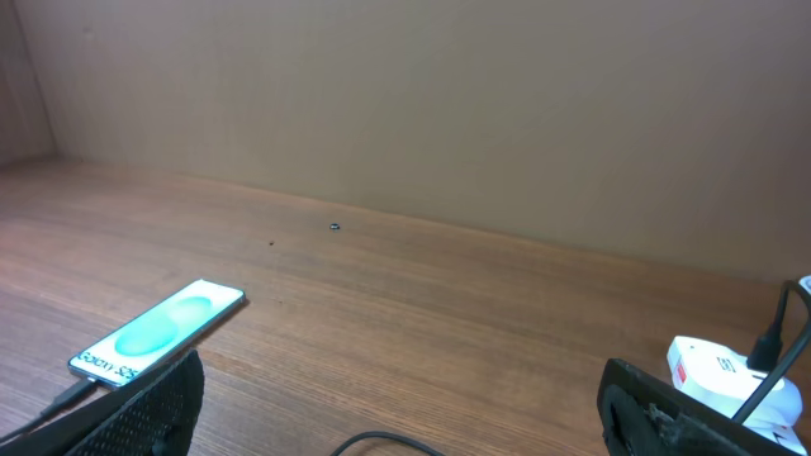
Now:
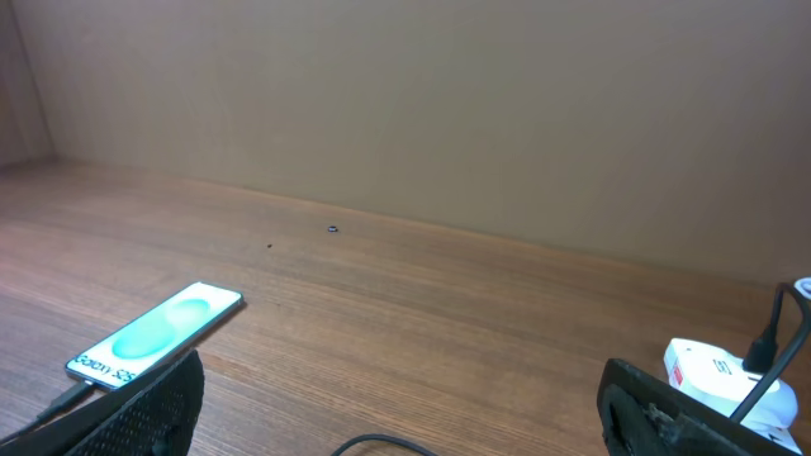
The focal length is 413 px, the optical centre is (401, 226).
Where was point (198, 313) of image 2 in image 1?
[200, 310]
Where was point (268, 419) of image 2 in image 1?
[270, 417]
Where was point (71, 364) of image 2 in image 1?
[74, 361]
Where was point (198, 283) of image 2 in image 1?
[200, 280]
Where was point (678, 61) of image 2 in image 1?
[682, 57]
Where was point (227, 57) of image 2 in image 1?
[229, 54]
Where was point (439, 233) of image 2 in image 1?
[441, 231]
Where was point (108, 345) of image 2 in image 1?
[110, 342]
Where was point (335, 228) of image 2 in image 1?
[337, 226]
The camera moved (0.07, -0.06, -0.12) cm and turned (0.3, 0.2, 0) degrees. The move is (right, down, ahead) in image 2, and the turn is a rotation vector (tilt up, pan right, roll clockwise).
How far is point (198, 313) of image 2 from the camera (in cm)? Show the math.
Match in image 1: (200, 310)
Lens distortion: small
Corrected for the turn = (200, 310) rotated by (-0.3, -0.2, 0) degrees = (198, 312)
Parallax in y = 312 - 313 = -1 px, too small to triangulate
Estimated depth ~ 40.2 cm
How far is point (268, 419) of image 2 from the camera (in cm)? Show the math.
Match in image 1: (270, 417)
Lens distortion: small
Corrected for the turn = (270, 417) rotated by (-0.3, -0.2, 0) degrees = (268, 420)
Parallax in y = 420 - 419 = 1 px, too small to triangulate
Estimated depth ~ 30.4 cm
